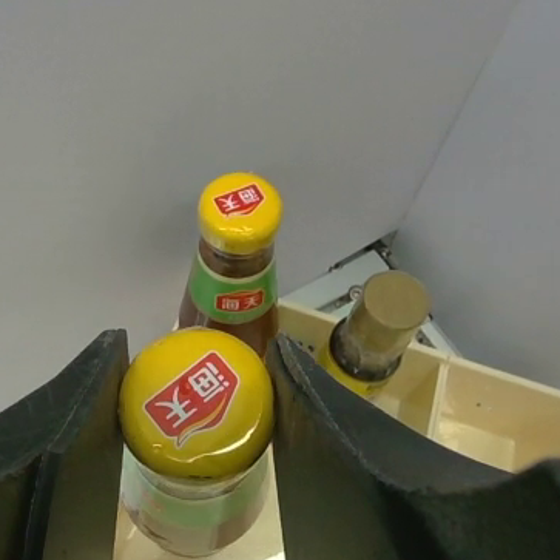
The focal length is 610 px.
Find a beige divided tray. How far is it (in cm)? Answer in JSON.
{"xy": [505, 420], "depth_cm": 36.6}
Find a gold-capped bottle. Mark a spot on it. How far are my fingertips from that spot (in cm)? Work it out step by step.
Where the fingertips would meet: at (197, 347), depth ≈ 14.9 cm
Gold-capped bottle: at (367, 343), depth ≈ 27.2 cm
Forward = object depth − fingertip depth = 27.2 − 14.9 = 12.3 cm
Right of the fingertips ≈ 7.5 cm
Down from the fingertips ≈ 1.3 cm
Straight-line distance = √(forward² + right² + down²) = √(12.3² + 7.5² + 1.3²) = 14.5 cm
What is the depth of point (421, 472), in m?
0.068
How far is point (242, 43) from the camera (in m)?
0.221
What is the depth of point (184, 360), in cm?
12.4
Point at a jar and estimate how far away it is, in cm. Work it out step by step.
Location: (230, 295)
Edge pixels: (196, 253), (275, 267)
Size in the image = √((275 − 196)² + (267 − 253)²) = 80 px
Actual size ≈ 3.4 cm
Depth = focal length × actual size ÷ size in the image = 610 × 3.4 ÷ 80 = 25.9 cm
